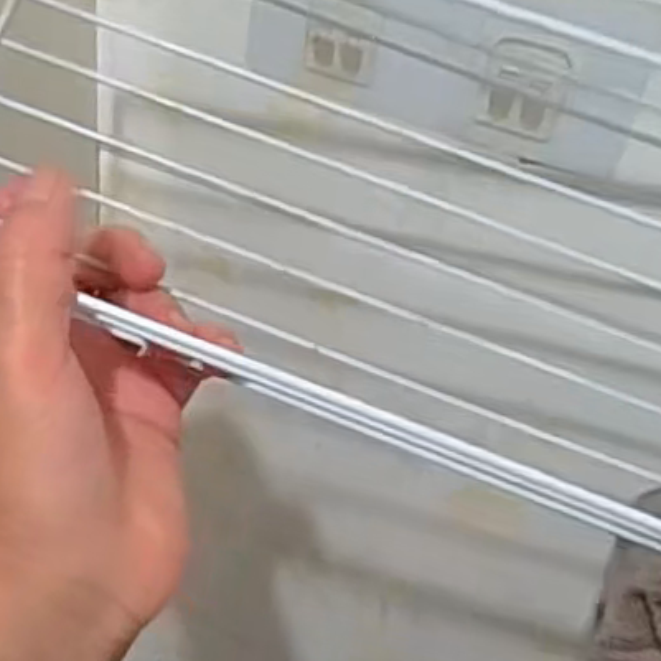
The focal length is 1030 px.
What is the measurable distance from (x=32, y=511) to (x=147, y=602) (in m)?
0.04

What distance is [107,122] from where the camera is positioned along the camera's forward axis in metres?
0.45

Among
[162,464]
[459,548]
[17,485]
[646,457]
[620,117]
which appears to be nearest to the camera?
[17,485]

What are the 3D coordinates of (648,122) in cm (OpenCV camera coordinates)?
(9.9, -6.5, 35.3)

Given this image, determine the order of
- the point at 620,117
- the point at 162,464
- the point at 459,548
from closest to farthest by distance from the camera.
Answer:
the point at 162,464 < the point at 620,117 < the point at 459,548

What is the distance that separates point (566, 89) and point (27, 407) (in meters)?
0.21

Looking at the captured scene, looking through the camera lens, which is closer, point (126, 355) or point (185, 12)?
point (126, 355)

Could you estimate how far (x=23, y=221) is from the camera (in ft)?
0.81

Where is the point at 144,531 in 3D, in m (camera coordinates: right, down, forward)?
(-0.049, 0.053, 0.265)

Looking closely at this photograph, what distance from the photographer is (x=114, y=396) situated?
11.75 inches

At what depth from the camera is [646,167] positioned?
1.186 ft

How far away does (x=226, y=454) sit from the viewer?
516 mm

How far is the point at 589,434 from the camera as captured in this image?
0.42m

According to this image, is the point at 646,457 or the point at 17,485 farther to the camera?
the point at 646,457

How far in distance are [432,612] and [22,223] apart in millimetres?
346

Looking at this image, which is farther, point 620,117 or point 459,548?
point 459,548

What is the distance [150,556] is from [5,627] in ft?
0.14

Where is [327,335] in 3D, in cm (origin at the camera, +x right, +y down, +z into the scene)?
(-0.3, 0.3, 44.5)

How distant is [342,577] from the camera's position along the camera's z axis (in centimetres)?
53.5

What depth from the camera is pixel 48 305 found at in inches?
9.70

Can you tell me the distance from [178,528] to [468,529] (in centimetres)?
23.8

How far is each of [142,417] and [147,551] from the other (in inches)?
1.98

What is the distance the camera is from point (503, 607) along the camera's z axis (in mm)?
505
